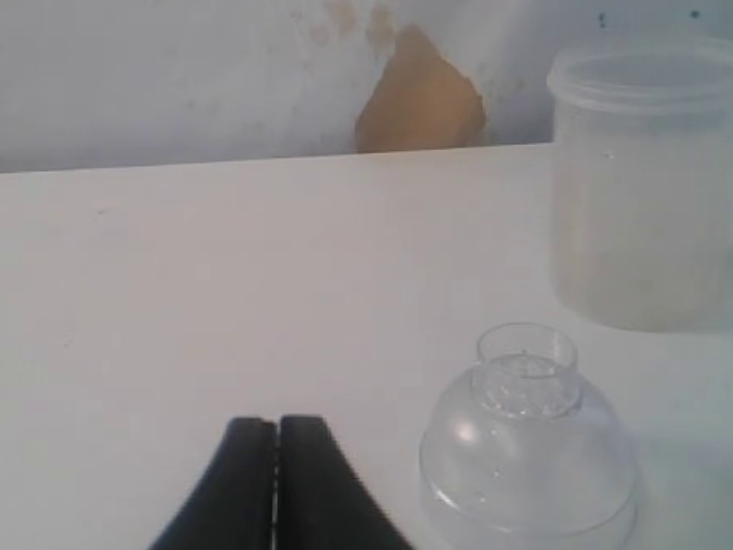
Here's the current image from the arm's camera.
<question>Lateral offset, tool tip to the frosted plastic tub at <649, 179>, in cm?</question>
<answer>right 19</answer>
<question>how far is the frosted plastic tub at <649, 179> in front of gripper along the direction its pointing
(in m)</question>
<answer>0.30</answer>
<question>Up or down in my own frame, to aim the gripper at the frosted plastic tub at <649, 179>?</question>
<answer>down</answer>
